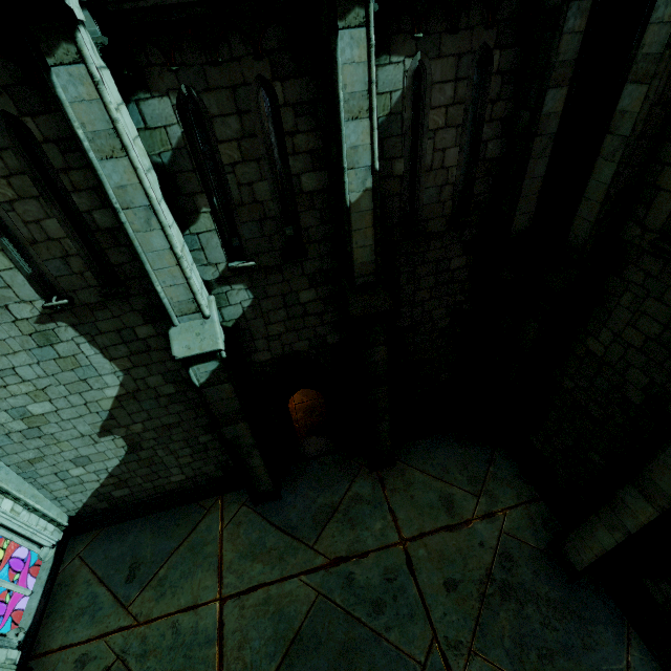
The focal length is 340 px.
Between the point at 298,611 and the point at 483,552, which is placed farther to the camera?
the point at 483,552

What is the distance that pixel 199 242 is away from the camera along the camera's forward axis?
5.57 m

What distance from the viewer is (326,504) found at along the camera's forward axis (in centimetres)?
873

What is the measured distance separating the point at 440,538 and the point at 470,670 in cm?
221

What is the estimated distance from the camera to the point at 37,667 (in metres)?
6.88

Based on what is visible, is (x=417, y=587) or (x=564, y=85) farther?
(x=417, y=587)

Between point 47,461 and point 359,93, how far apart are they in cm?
959

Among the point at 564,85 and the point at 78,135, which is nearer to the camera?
the point at 78,135

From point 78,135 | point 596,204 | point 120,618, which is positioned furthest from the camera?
point 120,618

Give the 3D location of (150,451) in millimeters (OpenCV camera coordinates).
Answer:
(-4456, 2789, 8078)

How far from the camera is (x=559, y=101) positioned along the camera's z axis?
5066 mm

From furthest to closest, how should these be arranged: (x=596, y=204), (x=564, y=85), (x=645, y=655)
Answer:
(x=645, y=655), (x=596, y=204), (x=564, y=85)

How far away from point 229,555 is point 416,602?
440cm

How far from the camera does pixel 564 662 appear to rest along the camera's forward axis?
6.19 meters

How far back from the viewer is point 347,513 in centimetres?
852

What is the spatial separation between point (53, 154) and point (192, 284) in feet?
7.64

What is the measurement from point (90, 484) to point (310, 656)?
20.8ft

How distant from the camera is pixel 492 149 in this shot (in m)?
5.75

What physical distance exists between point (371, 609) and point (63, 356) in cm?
794

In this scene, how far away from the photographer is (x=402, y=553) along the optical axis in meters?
7.75

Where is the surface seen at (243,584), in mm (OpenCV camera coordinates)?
(-2077, 5639, 7598)

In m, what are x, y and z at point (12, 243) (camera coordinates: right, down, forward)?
(-4.81, -1.37, 4.99)

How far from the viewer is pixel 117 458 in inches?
314
